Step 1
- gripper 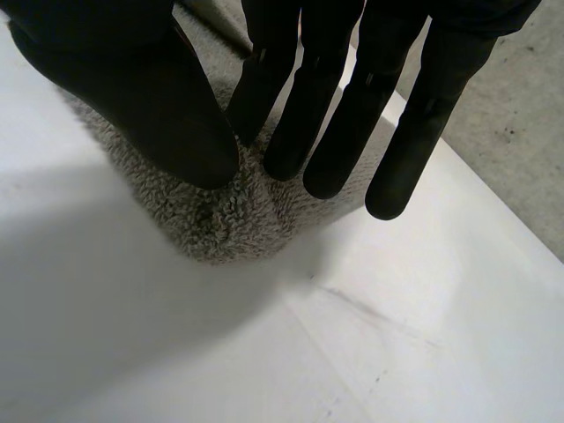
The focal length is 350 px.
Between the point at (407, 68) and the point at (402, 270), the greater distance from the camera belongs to the point at (407, 68).
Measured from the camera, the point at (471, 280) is 9.9 in away.
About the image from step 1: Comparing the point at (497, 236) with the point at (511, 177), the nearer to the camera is the point at (497, 236).
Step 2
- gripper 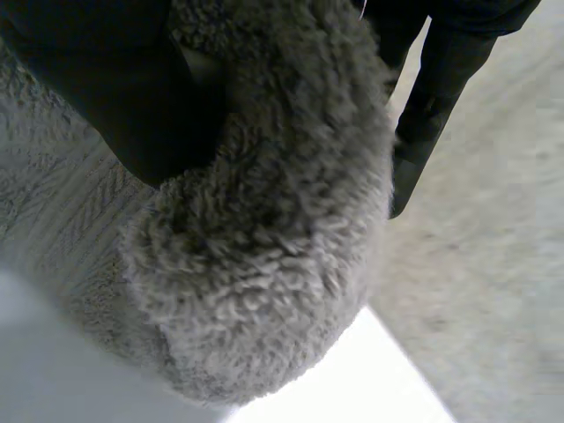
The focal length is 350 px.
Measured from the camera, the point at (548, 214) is 19.8 in away.
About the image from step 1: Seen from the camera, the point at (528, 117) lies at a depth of 20.3 in.
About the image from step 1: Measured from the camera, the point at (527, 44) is 19.6 in away.
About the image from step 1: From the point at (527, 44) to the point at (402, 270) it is 19.5 in.
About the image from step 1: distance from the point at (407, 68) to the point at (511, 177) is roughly 9.7 in
